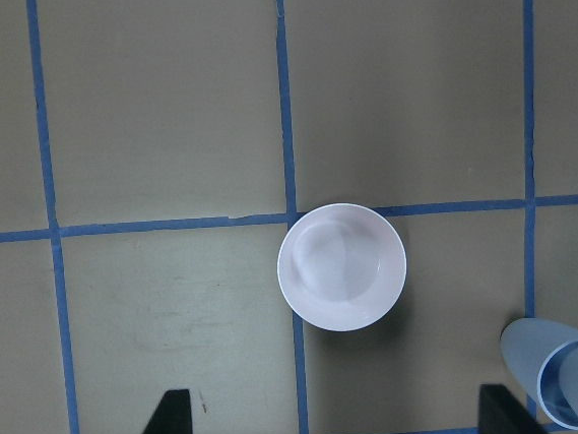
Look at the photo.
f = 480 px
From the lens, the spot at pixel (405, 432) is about 503 mm away.
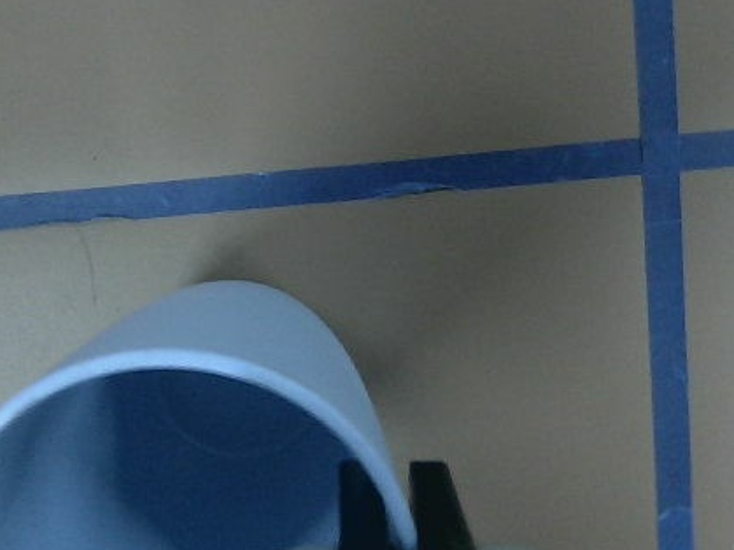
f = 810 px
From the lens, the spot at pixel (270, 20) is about 209 mm away.
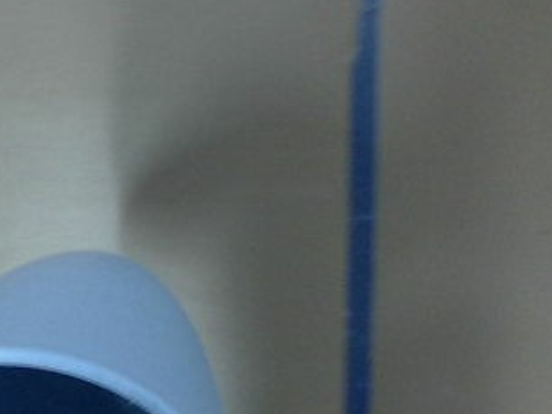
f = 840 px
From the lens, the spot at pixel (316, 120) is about 328 mm away.
